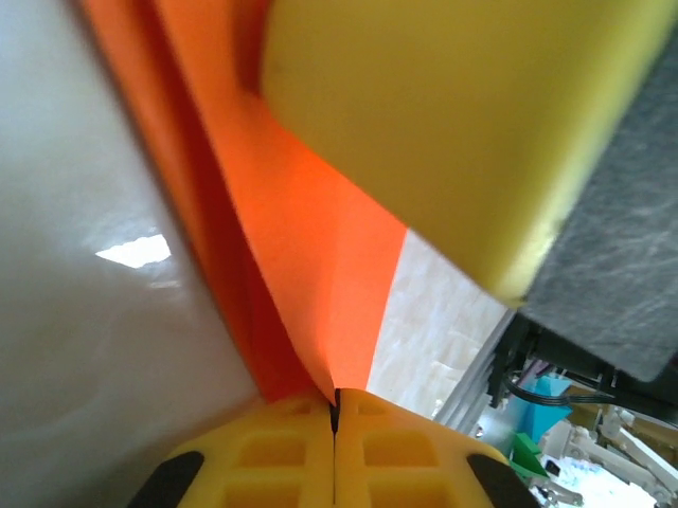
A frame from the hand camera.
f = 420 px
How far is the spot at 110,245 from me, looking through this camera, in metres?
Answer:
0.054 metres
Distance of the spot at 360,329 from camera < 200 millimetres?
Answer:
yes
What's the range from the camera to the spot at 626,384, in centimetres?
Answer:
32.4 centimetres
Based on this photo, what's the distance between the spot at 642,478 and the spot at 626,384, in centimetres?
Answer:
106.5 centimetres
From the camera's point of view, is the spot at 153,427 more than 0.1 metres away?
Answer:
no
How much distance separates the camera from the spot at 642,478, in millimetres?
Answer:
1078 millimetres
